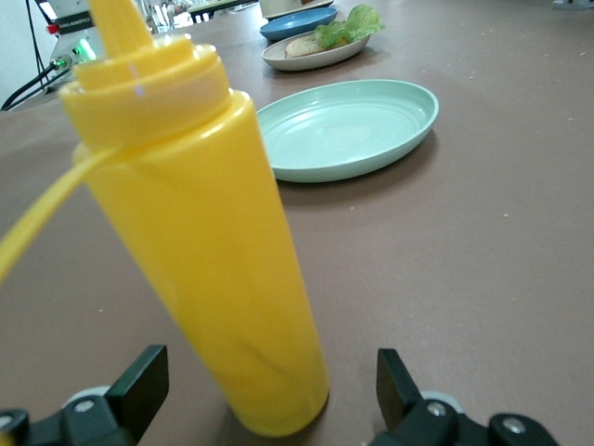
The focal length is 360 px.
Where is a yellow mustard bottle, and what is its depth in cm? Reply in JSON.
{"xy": [187, 192], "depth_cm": 8.5}
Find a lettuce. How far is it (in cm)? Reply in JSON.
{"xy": [362, 23], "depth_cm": 61.0}
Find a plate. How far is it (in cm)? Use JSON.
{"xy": [341, 130], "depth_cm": 36.6}
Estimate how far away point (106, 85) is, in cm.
7.5
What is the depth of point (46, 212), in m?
0.079
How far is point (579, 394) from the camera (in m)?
0.143
